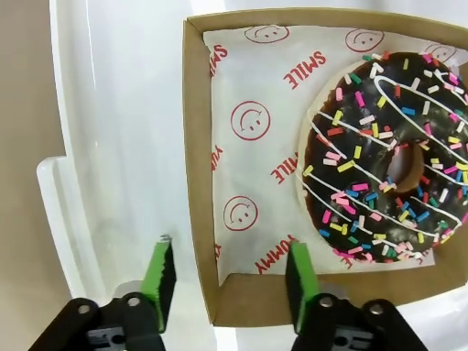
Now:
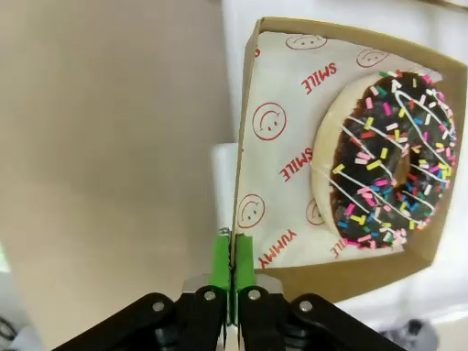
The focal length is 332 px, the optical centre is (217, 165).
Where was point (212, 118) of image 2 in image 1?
[55, 110]
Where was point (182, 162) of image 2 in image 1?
[29, 171]
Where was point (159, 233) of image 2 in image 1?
[22, 261]
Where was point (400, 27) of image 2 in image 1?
out of view
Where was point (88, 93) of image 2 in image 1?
out of view
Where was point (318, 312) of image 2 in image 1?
on the gripper
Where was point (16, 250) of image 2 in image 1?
out of view
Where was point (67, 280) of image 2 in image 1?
out of view
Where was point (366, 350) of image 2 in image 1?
on the gripper
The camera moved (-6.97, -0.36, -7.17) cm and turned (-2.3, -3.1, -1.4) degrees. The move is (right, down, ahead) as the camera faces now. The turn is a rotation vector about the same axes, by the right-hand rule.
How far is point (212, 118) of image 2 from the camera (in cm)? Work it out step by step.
In image 1: (55, 110)
Lens distortion: too large to triangulate
Depth ≈ 22.9 cm
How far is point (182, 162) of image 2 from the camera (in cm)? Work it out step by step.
In image 1: (29, 171)
Lens distortion: too large to triangulate
Depth ≈ 24.1 cm
